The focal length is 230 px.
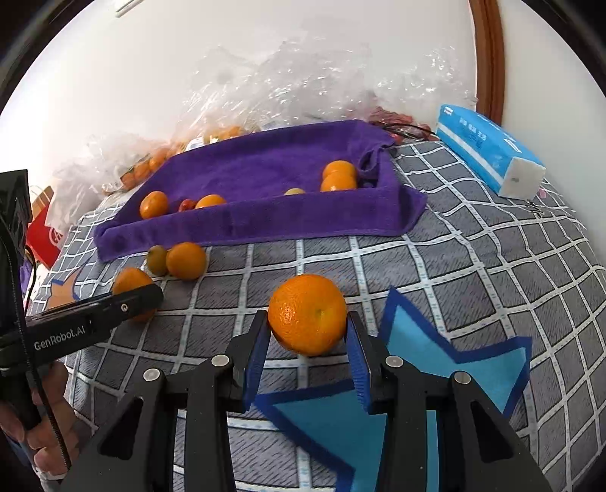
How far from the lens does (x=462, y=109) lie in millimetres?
221

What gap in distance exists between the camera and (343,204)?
0.170 meters

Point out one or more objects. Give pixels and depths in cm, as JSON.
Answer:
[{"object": "blue tissue pack", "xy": [489, 151], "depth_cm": 18.1}]

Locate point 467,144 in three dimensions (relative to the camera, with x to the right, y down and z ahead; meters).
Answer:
(0.200, -0.142, 0.215)

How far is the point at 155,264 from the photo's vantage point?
17.9 centimetres

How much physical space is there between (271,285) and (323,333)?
75mm

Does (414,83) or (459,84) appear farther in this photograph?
(414,83)

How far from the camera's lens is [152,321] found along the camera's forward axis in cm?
15.5

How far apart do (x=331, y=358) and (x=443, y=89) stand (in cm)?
46.5

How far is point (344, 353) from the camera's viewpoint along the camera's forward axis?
0.406 feet

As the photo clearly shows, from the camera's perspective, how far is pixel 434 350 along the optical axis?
0.364ft

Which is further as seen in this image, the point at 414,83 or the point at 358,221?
the point at 414,83

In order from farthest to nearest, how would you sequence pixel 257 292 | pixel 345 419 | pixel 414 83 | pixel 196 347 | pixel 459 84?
pixel 414 83 → pixel 459 84 → pixel 257 292 → pixel 196 347 → pixel 345 419

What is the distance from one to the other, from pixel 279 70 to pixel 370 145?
221 mm

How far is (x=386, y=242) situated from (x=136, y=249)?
0.261 metres

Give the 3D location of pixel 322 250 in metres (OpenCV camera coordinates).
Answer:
(0.011, -0.006, 0.178)

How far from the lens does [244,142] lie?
32.5 cm

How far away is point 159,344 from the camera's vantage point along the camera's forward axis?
5.46 inches
